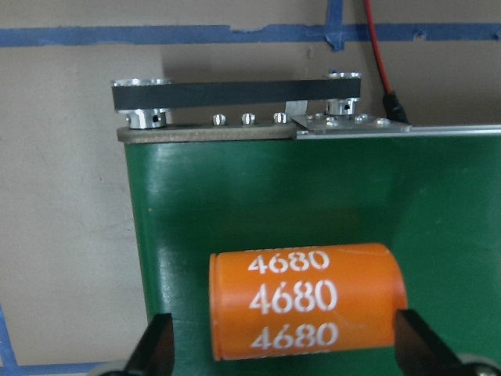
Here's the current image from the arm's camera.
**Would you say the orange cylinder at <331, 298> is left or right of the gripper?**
Hmm, right.

